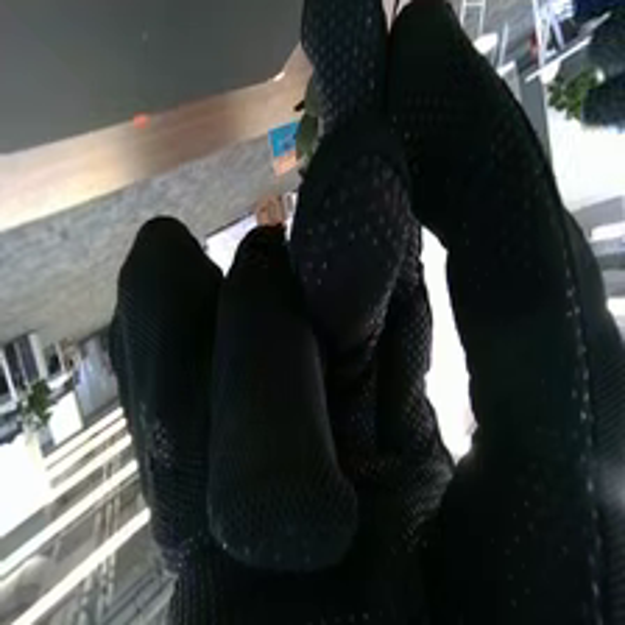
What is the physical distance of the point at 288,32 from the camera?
0.24 meters

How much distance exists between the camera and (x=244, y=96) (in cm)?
29.0

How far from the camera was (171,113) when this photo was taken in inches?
10.43

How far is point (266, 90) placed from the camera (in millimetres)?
297

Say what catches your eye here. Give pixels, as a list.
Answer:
- green sprig [308,129]

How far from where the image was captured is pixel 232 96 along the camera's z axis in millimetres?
280
